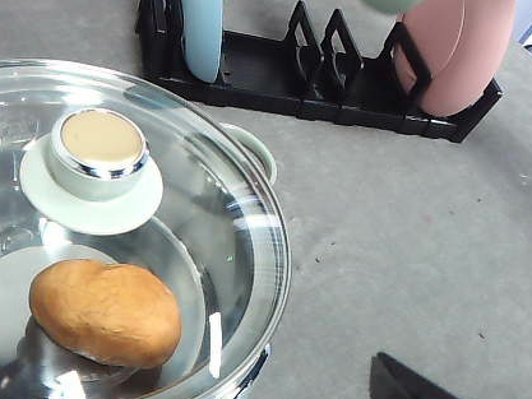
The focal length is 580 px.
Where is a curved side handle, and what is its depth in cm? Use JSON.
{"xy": [239, 134], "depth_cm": 42.3}
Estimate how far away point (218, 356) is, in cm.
30.1
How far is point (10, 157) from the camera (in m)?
0.372
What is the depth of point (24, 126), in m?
0.369
